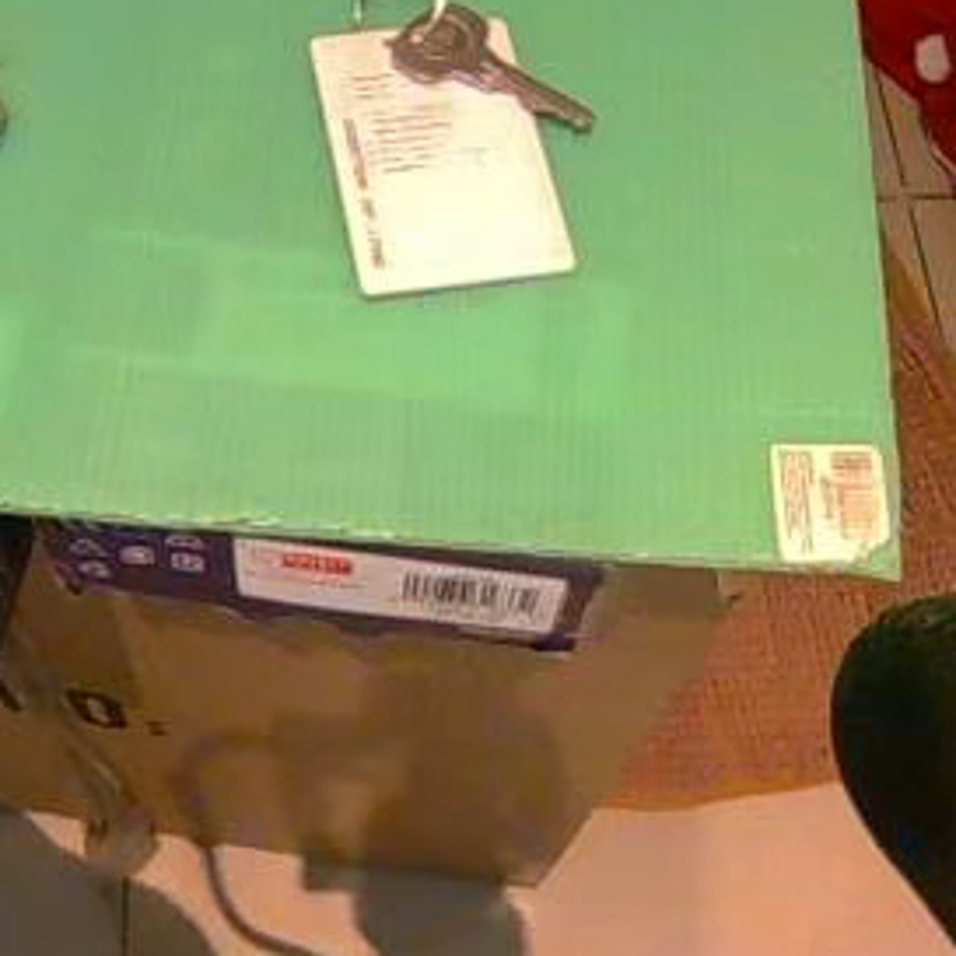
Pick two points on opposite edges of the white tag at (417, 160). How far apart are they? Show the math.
Real size ≈ 5.1 cm
Opposite edges: (336, 178), (538, 134)
Size in the image = sqrt((538 - 336)^2 + (178 - 134)^2) = 207 px
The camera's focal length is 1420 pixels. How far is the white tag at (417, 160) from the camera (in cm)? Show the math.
Depth = focal length * real size / size in the image = 1420 * 5.1 / 207 = 35.0 cm
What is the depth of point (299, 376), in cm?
32.0
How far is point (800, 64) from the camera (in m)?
0.358
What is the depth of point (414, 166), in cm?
34.2
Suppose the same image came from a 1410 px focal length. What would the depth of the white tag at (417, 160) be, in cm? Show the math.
Depth = focal length * real size / size in the image = 1410 * 5.1 / 207 = 34.7 cm
